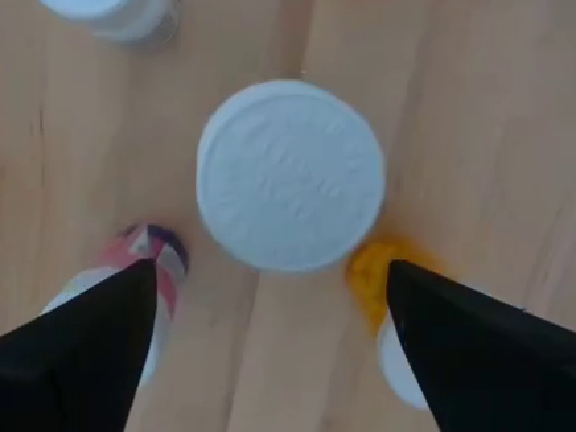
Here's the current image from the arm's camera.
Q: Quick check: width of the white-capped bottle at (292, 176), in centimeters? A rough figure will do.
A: 5 centimetres.
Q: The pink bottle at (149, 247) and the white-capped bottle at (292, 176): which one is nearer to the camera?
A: The white-capped bottle.
